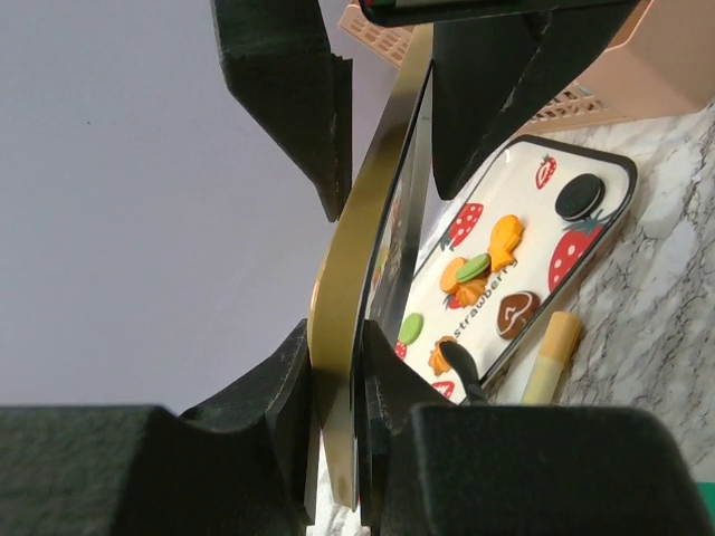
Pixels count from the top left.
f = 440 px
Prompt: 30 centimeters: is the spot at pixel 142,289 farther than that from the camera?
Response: Yes.

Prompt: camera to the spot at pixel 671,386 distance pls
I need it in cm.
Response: 26.1 centimeters.

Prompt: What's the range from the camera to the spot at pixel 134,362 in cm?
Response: 67.3 centimeters.

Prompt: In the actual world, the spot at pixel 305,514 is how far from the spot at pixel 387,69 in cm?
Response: 65.5 centimeters.

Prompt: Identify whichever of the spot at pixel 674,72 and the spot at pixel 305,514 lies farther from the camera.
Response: The spot at pixel 674,72.

